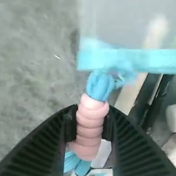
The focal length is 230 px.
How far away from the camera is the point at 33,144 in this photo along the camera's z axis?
98 mm

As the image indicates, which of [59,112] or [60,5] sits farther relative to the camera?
[60,5]

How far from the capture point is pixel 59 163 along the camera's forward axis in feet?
0.32

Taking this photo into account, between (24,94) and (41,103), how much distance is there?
0.042ft

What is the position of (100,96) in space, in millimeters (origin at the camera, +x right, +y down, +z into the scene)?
(7, 5, 123)

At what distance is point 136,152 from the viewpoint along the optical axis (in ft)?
0.31

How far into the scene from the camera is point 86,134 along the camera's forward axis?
0.13 m

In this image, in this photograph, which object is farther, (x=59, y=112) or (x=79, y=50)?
(x=79, y=50)

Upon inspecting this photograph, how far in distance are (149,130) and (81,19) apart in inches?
3.59

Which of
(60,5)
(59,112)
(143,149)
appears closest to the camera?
(143,149)

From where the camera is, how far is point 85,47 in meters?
0.15

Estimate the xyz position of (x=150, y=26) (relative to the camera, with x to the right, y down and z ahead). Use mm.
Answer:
(42, -41, 148)

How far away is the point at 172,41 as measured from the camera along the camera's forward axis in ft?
0.49

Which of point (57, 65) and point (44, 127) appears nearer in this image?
point (44, 127)

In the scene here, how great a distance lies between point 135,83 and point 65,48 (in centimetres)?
5.3

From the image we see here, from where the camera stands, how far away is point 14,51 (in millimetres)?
156

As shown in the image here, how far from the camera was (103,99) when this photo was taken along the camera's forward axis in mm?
125

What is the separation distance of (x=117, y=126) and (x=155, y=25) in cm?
7.5

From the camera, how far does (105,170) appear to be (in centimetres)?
16.9

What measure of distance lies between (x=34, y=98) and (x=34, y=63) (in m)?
0.03

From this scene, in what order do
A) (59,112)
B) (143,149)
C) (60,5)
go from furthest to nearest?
(60,5) → (59,112) → (143,149)

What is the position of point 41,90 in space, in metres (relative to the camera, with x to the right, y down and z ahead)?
(-0.032, 0.002, 0.163)
